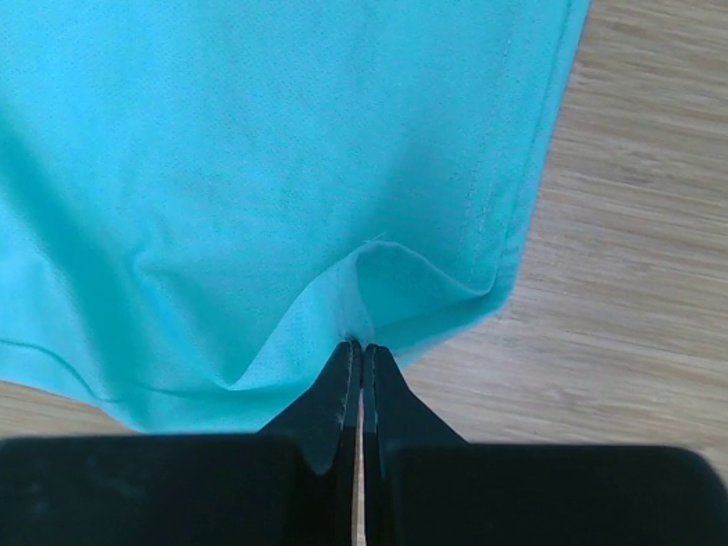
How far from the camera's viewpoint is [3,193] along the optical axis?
204 millimetres

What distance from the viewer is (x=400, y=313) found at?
0.208m

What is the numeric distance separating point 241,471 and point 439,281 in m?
0.174

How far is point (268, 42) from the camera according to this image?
7.68 inches

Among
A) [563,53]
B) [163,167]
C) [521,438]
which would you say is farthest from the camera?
[521,438]

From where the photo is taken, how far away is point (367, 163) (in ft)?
0.665

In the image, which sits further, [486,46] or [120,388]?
[120,388]

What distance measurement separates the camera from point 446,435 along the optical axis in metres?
0.084

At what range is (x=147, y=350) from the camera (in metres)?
0.224

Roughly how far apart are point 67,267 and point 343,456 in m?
0.179

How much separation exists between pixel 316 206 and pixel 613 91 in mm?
114

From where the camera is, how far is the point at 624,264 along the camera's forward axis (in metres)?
0.205

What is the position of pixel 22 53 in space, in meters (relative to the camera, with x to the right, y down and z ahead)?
(-0.124, -0.080, 0.201)

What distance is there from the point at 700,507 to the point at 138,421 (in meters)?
0.229

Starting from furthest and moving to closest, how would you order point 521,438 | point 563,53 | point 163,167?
point 521,438 → point 163,167 → point 563,53

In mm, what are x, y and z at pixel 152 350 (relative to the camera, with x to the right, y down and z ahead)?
(-87, 32, 224)

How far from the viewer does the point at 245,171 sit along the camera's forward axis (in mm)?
206

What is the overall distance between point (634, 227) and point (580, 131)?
0.042 metres

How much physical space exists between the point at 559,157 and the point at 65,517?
196 mm

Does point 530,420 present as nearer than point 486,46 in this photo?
No

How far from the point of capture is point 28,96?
0.669ft

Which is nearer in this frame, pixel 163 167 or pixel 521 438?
pixel 163 167

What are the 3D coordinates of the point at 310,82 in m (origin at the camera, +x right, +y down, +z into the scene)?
(-0.019, -0.068, 0.198)
